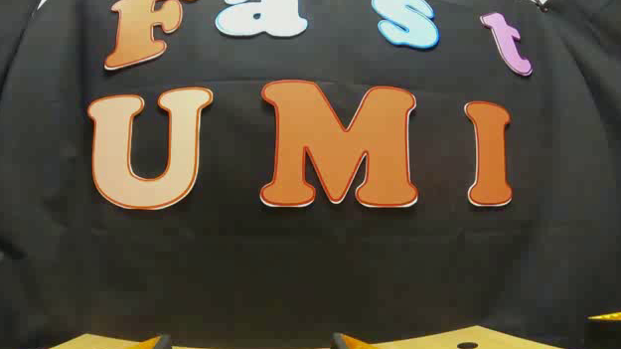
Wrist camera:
Give me the range from the camera to the point at x=263, y=324.
(A) 16.0 cm (B) 64.9 cm (C) 7.9 cm (D) 32.2 cm
=> B
What's the camera's distance to the point at x=169, y=46?
(A) 65.9 cm (B) 144.4 cm (C) 97.6 cm (D) 213.7 cm
=> A
What's the length of the vector from the point at x=223, y=151 to the point at x=169, y=46?
(A) 21.5 cm (B) 33.5 cm (C) 52.3 cm (D) 13.8 cm
=> B
